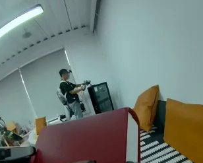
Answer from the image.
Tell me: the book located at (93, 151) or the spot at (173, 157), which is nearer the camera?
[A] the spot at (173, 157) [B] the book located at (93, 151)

B

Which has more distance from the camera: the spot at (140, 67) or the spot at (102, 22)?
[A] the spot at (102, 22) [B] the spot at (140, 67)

A

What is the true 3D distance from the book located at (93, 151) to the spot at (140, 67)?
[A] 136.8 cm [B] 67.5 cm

A

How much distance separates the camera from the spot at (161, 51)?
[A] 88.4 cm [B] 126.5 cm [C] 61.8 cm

A

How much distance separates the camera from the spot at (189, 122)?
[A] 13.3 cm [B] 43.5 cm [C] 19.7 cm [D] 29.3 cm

B

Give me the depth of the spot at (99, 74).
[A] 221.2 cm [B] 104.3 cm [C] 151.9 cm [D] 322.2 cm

D

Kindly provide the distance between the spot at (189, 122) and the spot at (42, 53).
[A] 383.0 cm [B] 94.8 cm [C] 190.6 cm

A

